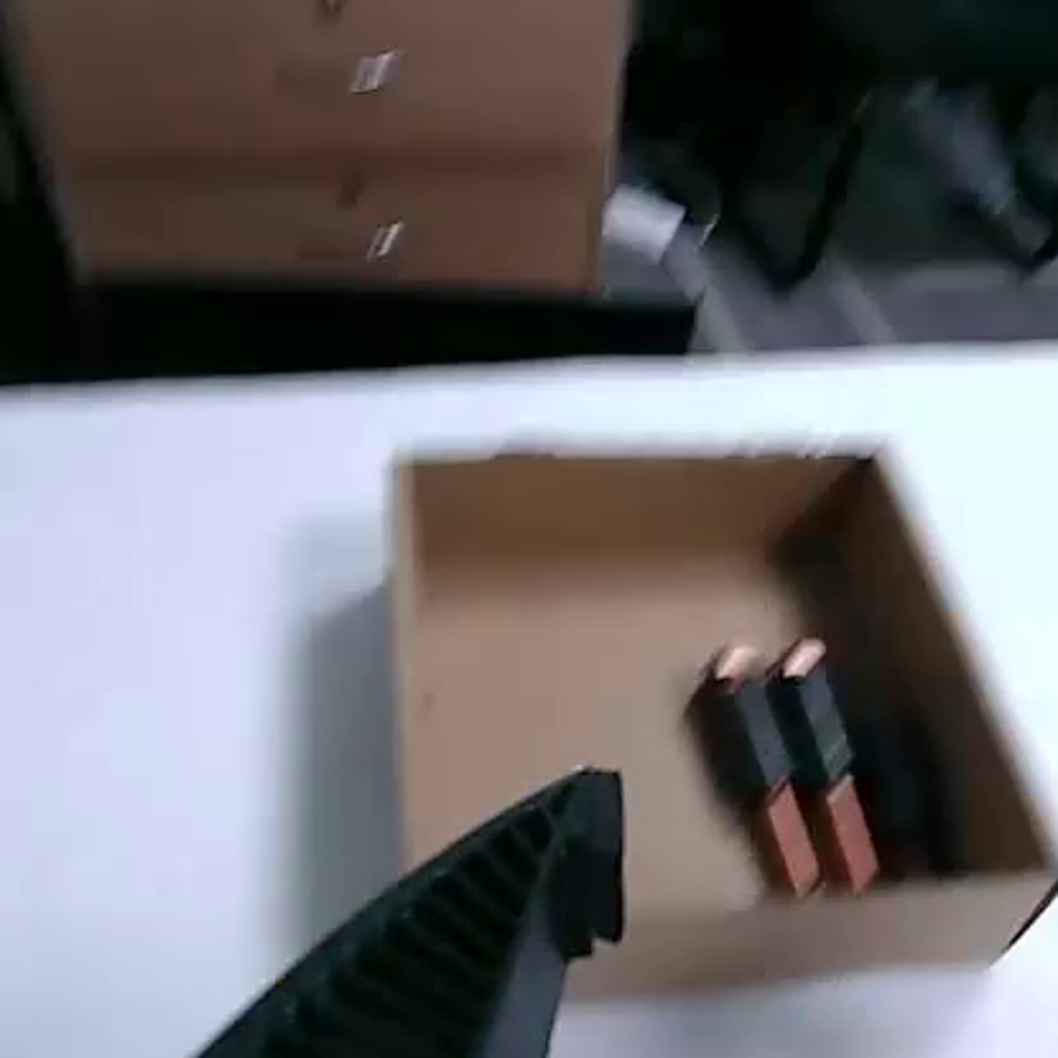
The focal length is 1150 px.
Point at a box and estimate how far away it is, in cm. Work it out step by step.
Location: (567, 587)
Endpoints: (707, 457), (737, 979)
Size in pixels = sqrt((737 - 707)**2 + (979 - 457)**2) = 523 px
True size ~ 14.5 cm
Depth = focal length * true size / size in pixels = 1150 * 14.5 / 523 = 31.9 cm
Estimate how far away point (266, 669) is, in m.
0.306
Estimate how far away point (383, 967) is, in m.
0.096
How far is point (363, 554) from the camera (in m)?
0.332
